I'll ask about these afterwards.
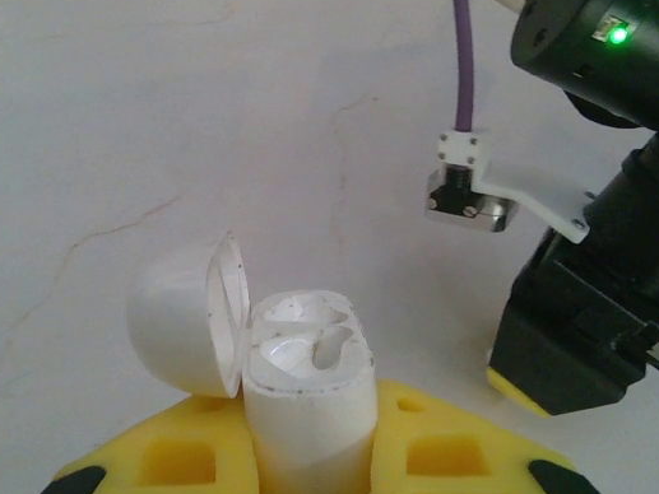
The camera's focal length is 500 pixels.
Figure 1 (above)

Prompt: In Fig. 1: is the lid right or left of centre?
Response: Left

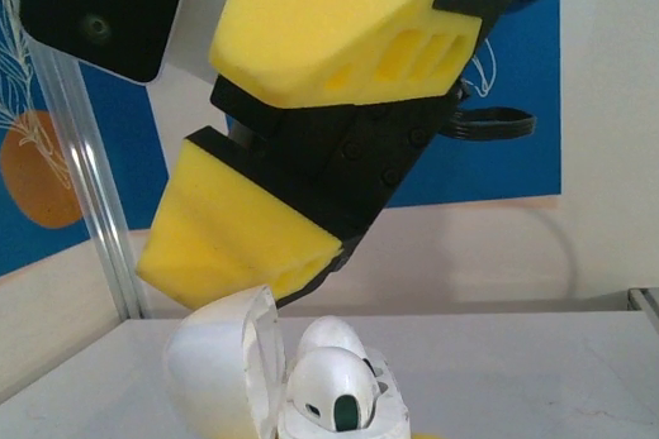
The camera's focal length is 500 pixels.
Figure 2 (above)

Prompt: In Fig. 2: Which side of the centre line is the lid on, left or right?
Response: Left

